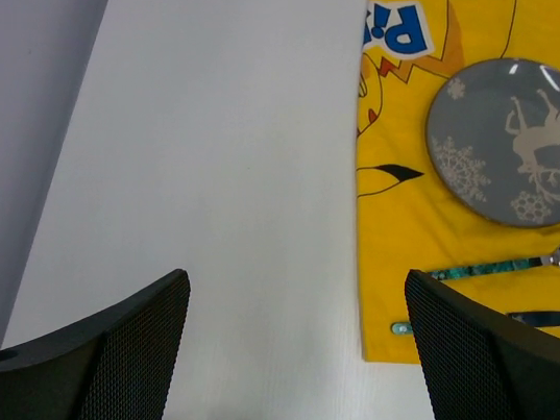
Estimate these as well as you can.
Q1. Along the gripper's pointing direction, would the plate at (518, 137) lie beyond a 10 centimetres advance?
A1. Yep

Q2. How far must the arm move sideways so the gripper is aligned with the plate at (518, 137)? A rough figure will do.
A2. Right by 26 centimetres

